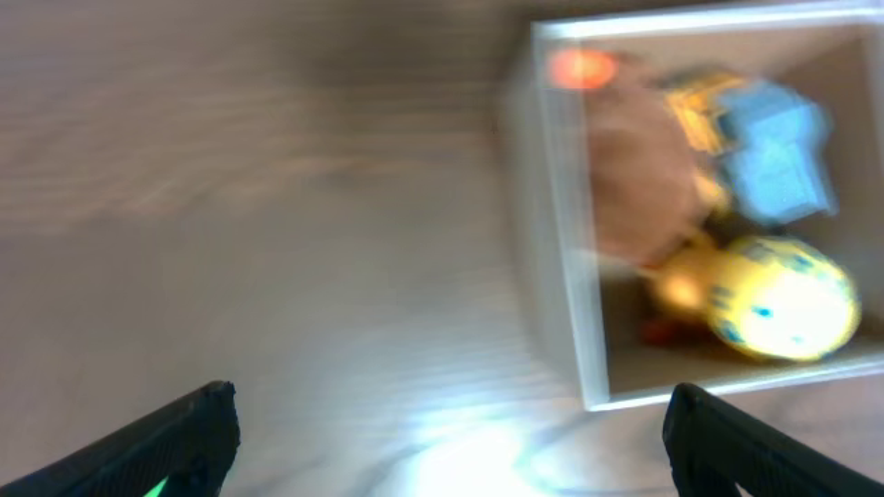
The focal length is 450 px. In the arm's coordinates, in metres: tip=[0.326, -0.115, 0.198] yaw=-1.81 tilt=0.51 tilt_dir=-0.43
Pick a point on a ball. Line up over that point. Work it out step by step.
Ball: pixel (783, 298)
Where the gripper would land: (410, 311)
Gap right in the image: about 0.184 m
Gap up in the image: about 0.015 m
Image right, in the arm's axes = (cos(yaw), sin(yaw)) = (cos(-1.81), sin(-1.81)) = (-0.237, -0.972)
Image up, in the arm's axes = (-sin(yaw), cos(yaw)) = (0.972, -0.237)
Move = gap right * image right + gap up * image up = 0.184 * (-0.237, -0.972) + 0.015 * (0.972, -0.237) = (-0.029, -0.182) m
Goal = tip + move = (0.326, -0.115) + (-0.029, -0.182) = (0.297, -0.297) m
Distance to move = sqrt((-0.029)^2 + (-0.182)^2) = 0.184 m
Lined up to begin with (within 0.02 m)? 0.184 >= 0.02, so no
